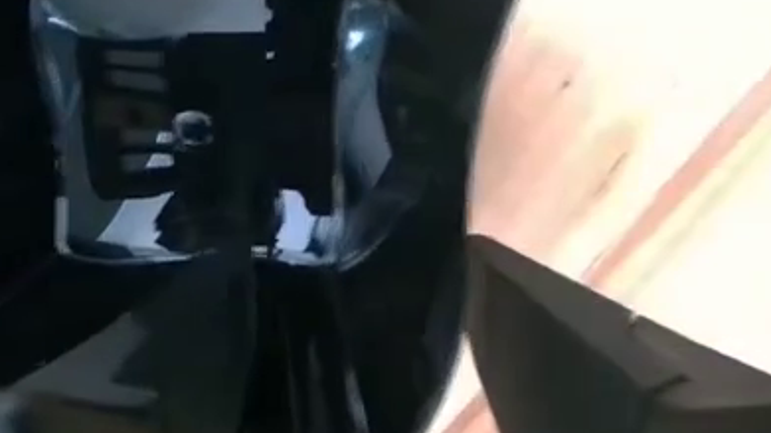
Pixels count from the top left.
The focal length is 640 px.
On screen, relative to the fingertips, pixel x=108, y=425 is lower.
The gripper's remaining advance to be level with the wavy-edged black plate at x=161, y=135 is 9 mm.
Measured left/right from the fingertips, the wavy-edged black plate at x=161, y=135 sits 35 mm to the left.
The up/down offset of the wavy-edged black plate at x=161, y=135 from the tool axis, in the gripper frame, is 21 mm up.
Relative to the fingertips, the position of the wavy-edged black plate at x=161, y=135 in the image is higher.
